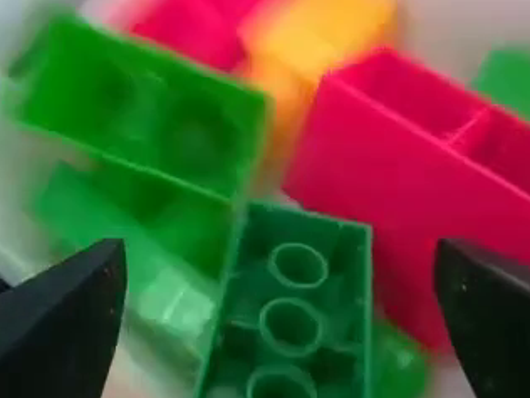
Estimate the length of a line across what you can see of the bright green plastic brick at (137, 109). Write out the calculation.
True span ≈ 3.2 cm
Edge pixels: (117, 162), (161, 51)
Span in pixels = sqrt((161 - 117)^2 + (162 - 51)^2) = 119 px
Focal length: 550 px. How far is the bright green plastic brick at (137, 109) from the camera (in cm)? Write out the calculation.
Distance = focal length * true span / span in pixels = 550 * 3.2 / 119 = 14.8 cm
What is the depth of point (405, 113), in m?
0.12
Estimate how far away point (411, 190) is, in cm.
11.3
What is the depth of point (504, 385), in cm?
8.5
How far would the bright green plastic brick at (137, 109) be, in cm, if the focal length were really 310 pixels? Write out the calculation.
Distance = focal length * true span / span in pixels = 310 * 3.2 / 119 = 8.3 cm
